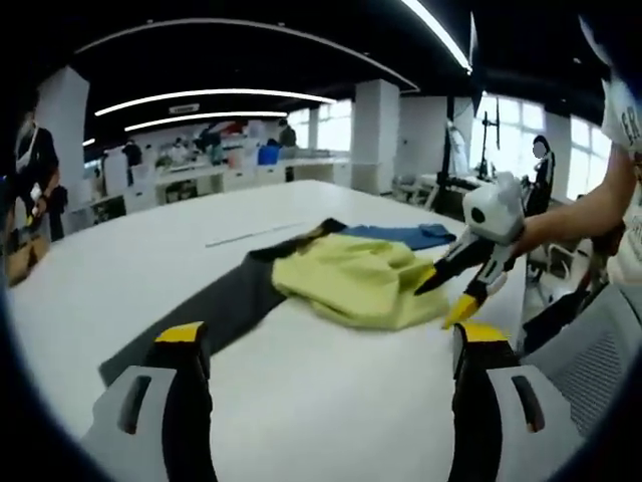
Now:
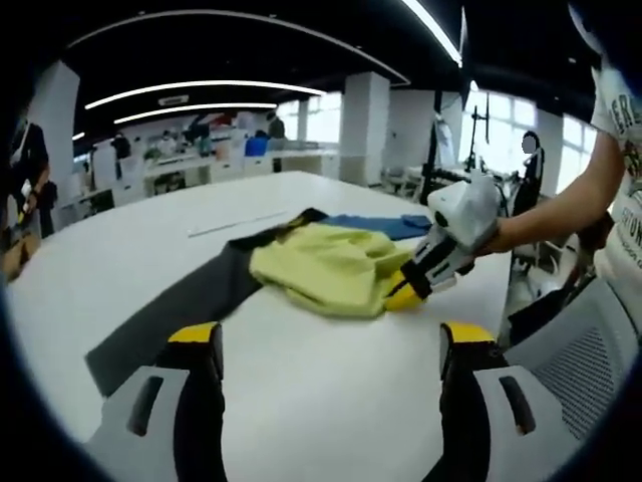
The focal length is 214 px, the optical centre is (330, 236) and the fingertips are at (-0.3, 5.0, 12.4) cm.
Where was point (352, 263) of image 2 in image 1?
[376, 275]
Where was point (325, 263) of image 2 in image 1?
[348, 274]
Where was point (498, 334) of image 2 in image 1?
[515, 342]
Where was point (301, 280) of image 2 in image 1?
[325, 292]
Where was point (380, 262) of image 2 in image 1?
[403, 273]
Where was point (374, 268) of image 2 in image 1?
[398, 279]
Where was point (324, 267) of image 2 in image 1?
[347, 278]
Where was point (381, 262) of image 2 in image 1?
[404, 273]
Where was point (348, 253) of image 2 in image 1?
[371, 264]
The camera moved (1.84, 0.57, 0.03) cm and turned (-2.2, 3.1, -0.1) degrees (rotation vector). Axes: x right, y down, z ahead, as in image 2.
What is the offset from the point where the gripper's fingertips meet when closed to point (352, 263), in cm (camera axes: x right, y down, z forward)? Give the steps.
Same point in image 1: (376, 275)
Lens distortion: small
Without the rotation = (376, 275) rotated by (2.2, -3.1, 0.1) degrees = (364, 266)
Parallax in x = 364 - 352 = 12 px
Pixels from centre = 364 - 330 = 34 px
Depth = (focal length * move right - pixels from centre * move ahead) / parallax = (214 * 1.84 - 34 * 0.03) / 12 = (393.76 - 1.02) / 12 = 392.74 / 12 = 32.7 cm
Right of the camera = (x - centre x) * depth / focal length = (352 - 330) * 32.7 / 214 = 3.4 cm
Down from the camera = (y - centre y) * depth / focal length = (263 - 236) * 32.7 / 214 = 4.1 cm
Offset = (right, down, depth) - fingertips = (3.4, 4.1, 32.7) - (-0.3, 5.0, 12.4) = (3.7, -0.9, 20.3) cm
Between the fingers? no
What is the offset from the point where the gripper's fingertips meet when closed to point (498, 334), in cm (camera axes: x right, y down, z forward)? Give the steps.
Same point in image 1: (515, 342)
Lens distortion: too large to triangulate
Depth by eye ~ 20.4 cm
Right of the camera ~ 23.4 cm
Down from the camera ~ 13.7 cm
Offset = (right, down, depth) - fingertips = (23.4, 13.7, 20.4) - (-0.3, 5.0, 12.4) = (23.7, 8.7, 8.0) cm
Between the fingers? no
